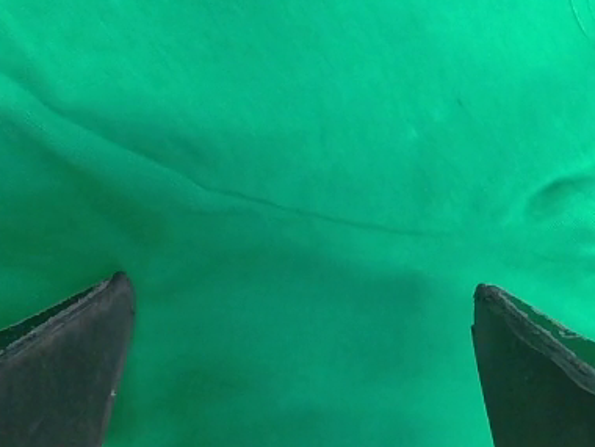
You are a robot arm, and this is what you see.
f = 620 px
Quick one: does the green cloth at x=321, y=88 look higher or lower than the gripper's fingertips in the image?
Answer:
The green cloth at x=321, y=88 is higher in the image.
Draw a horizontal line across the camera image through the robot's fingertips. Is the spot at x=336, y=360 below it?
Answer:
Yes.
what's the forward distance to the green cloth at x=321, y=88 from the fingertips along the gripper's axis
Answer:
Around 5.1 cm to go.
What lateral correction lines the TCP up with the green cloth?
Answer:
0.4 cm right or so.
